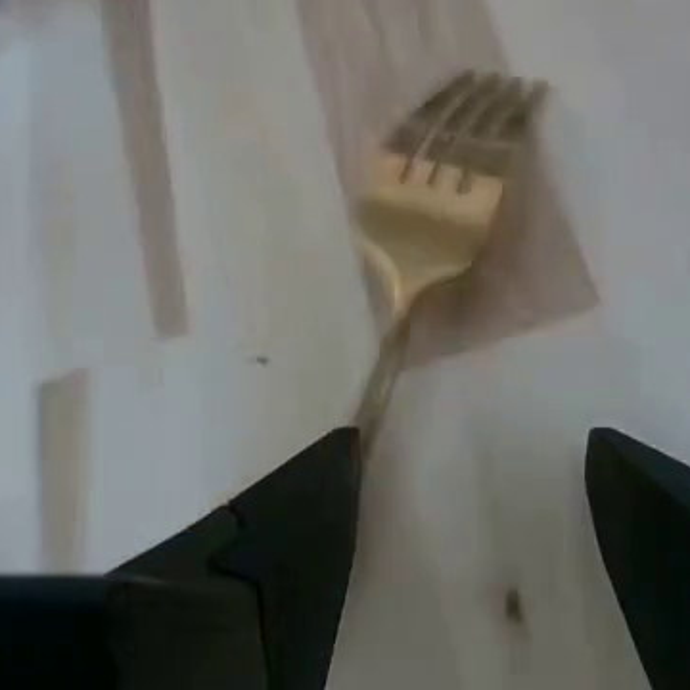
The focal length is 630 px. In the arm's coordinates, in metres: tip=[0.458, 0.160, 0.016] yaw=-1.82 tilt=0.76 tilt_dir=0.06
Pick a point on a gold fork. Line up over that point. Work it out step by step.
Gold fork: pixel (445, 161)
Going straight down, the gripper lands at: (495, 464)
Error right in the picture ≈ -0.006 m
Error up in the picture ≈ 0.059 m
Picture right, in the arm's axes = (cos(yaw), sin(yaw)) = (cos(-1.82), sin(-1.82)) = (-0.247, -0.969)
Picture up, in the arm's axes = (-sin(yaw), cos(yaw)) = (0.969, -0.247)
Move = error right · picture right + error up · picture up = -0.006 · (-0.247, -0.969) + 0.059 · (0.969, -0.247) = (0.059, -0.009) m
Goal = tip + move = (0.458, 0.160) + (0.059, -0.009) = (0.517, 0.151) m
Distance to move = √(0.059² + (-0.009)²) = 0.060 m
Lined up to begin with (within 0.02 m)? 0.060 ≥ 0.02, so no
